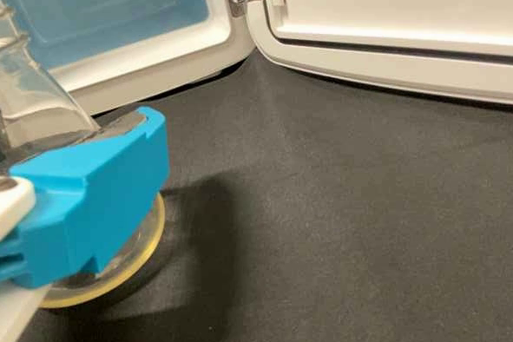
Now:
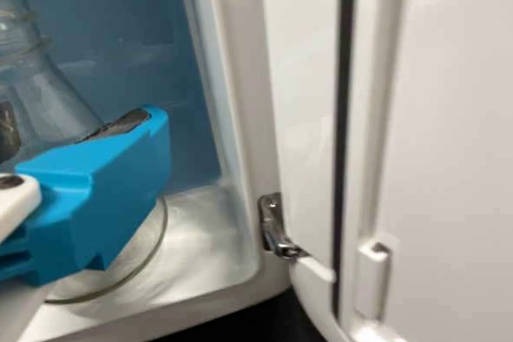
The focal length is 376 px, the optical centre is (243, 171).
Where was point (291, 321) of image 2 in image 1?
[254, 74]
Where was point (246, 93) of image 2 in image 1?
out of view
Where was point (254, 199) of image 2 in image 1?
out of view
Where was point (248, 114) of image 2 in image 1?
out of view
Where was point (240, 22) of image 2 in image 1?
out of view
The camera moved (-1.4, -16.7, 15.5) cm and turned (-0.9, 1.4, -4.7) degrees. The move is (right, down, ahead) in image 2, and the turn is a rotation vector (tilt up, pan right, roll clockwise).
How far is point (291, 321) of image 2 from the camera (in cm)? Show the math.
Match in image 1: (254, 74)
Lens distortion: small
Without the rotation = (254, 74) rotated by (0.9, -1.4, 4.7) degrees = (253, 69)
Disparity in y = 69 − 321 = -252 px
Pixels from centre = 69 − 171 = -102 px
Depth = (focal length × move down − pixels from centre × move ahead) / disparity = (376 × (-16.7) − (-102) × 15.5) / (-252) = (-6279.2 − (-1581)) / (-252) = -4698.2 / (-252) = 18.6 cm
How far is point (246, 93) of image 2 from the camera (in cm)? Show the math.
Match in image 1: out of view, so can't triangulate
Estimated depth ≈ 14.0 cm
